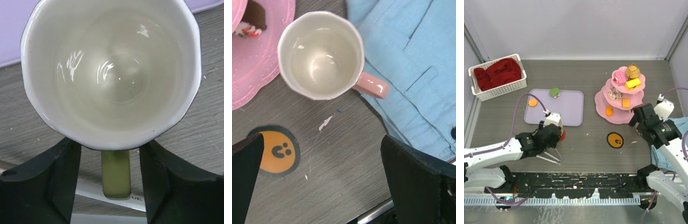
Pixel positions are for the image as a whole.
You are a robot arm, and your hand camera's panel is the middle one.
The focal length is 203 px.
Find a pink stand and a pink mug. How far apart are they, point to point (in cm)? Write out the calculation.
Pink stand: at (260, 65), depth: about 30.1 cm
Pink mug: at (320, 55), depth: about 28.5 cm
Difference across the image: about 9.1 cm
Depth difference = 30.1 - 28.5 = 1.6 cm
Straight-line distance = sqrt(difference across the image^2 + depth difference^2) = sqrt(9.1^2 + 1.6^2) = 9.2 cm
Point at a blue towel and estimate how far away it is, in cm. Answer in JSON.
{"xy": [446, 60], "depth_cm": 26.1}
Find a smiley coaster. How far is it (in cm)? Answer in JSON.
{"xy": [276, 152], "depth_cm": 31.4}
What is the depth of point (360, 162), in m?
0.308
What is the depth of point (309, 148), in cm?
31.2
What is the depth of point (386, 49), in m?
0.253
